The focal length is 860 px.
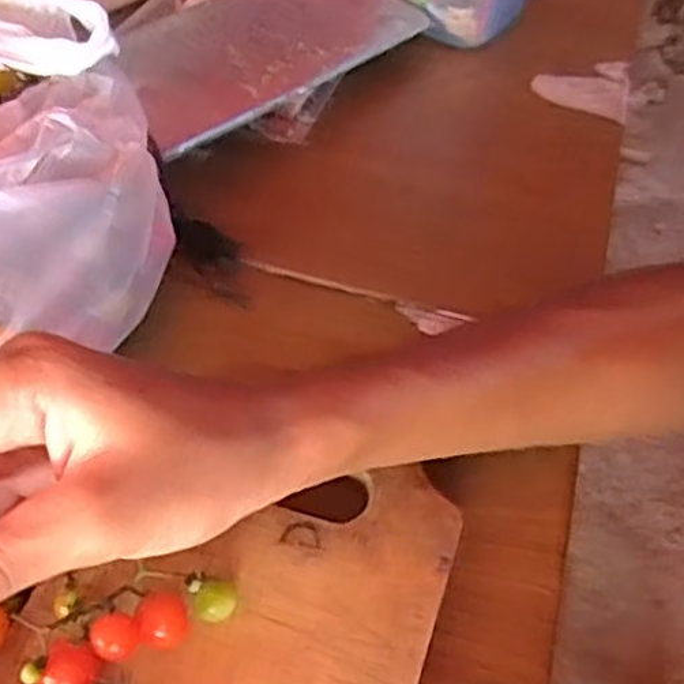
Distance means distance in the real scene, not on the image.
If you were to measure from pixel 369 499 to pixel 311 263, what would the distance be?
143 millimetres

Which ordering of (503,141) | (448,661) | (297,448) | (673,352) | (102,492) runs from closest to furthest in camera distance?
(102,492)
(297,448)
(448,661)
(673,352)
(503,141)

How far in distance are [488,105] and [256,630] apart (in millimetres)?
360

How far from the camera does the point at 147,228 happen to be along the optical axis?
36.8 centimetres

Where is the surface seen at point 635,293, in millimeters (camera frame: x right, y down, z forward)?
(121, -20, 357)

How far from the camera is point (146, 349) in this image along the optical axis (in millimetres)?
388

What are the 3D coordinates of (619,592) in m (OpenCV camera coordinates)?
(0.362, 0.327, 1.129)

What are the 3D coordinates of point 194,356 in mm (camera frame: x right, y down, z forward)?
(-68, 7, 391)

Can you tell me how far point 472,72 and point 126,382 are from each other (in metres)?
0.39

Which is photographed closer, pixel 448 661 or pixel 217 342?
pixel 448 661

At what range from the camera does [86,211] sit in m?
0.34

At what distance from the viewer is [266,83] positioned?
47.9 centimetres

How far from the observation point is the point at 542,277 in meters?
0.42

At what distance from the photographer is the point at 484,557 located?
1.103ft

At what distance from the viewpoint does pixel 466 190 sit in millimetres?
480

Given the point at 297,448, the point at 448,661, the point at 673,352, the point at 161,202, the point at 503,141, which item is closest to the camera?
the point at 297,448

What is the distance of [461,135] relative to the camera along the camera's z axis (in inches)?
19.99

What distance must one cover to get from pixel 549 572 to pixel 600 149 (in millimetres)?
283

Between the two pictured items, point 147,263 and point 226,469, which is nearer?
point 226,469

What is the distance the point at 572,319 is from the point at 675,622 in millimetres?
916

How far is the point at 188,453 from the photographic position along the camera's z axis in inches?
9.57

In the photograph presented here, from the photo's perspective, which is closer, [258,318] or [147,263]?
[147,263]

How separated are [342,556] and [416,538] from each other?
2.8 cm
